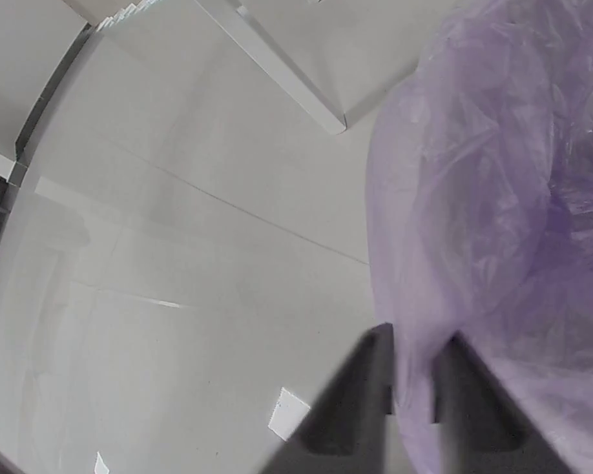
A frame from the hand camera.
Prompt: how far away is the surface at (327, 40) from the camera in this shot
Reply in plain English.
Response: The depth of the surface at (327, 40) is 54.4 centimeters.

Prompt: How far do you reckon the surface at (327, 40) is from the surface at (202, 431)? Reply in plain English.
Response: Taking depth into account, the surface at (327, 40) and the surface at (202, 431) are 66.0 centimeters apart.

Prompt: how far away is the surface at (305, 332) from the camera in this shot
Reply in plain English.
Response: Along the camera's viewing axis, the surface at (305, 332) is 41.2 centimeters out.

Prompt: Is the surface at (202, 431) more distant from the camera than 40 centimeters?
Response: yes

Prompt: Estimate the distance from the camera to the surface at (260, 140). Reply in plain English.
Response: Seen from the camera, the surface at (260, 140) lies at a depth of 56.0 centimeters.

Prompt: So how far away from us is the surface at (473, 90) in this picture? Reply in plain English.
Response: The picture puts the surface at (473, 90) at a depth of 9.7 centimeters.

